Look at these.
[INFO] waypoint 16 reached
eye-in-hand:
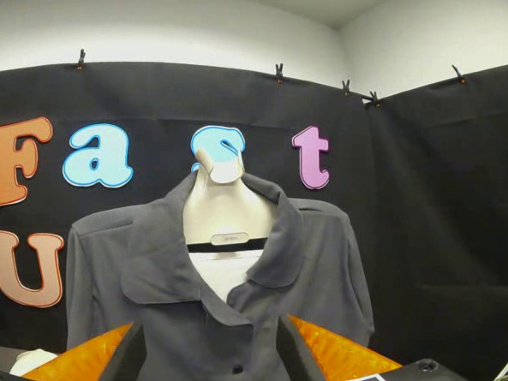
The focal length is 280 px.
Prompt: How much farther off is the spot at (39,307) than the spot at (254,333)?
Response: 0.327 metres

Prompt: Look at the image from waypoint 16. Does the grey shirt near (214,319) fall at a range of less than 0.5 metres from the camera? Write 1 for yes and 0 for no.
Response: 1

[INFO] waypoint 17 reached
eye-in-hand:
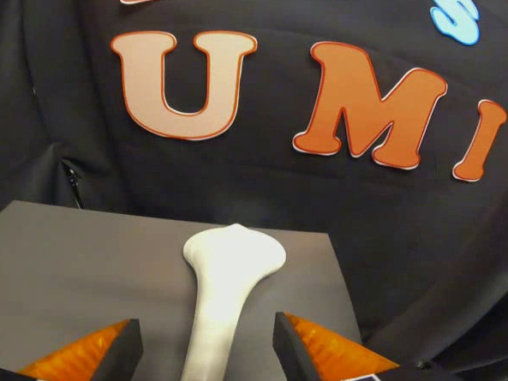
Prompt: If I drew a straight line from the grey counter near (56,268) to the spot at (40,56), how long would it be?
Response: 0.605 metres

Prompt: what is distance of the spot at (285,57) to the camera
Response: 0.537 metres

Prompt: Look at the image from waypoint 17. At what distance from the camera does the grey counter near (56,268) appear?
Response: 0.253 metres

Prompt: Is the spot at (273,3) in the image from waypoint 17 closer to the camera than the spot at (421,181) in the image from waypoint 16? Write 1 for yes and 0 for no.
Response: 1

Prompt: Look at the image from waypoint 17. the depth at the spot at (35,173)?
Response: 0.574 metres

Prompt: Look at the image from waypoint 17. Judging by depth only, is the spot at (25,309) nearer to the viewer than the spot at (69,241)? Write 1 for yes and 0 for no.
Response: 1

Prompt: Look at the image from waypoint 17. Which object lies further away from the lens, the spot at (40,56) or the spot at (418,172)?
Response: The spot at (418,172)

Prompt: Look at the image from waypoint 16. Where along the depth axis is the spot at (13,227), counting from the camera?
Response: 0.623 metres

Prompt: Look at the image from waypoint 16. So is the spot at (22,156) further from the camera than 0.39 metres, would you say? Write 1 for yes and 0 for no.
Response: 1

